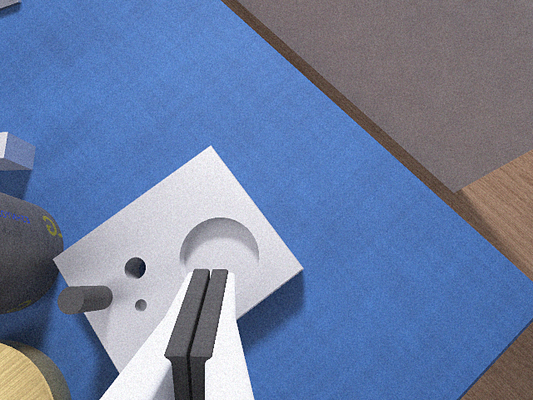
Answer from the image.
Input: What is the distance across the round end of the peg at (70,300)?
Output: Approx. 0.5 inches.
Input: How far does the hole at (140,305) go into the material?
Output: Approx. 0.2 inches.
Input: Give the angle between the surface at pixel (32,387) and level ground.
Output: Approx. 0°.
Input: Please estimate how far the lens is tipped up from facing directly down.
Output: Approx. 13°.
